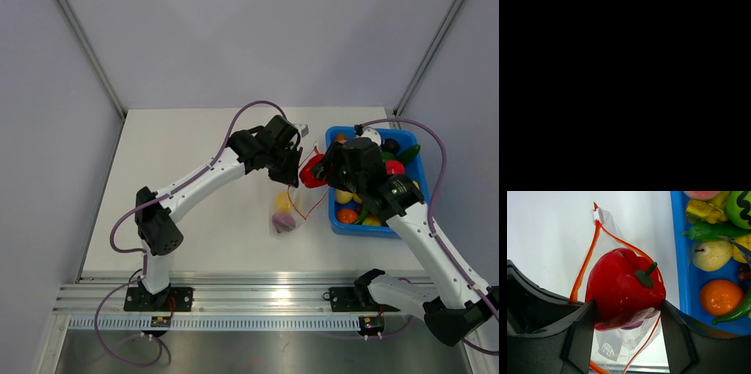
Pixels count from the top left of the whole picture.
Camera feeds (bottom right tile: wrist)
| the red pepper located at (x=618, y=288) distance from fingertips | 3 cm |
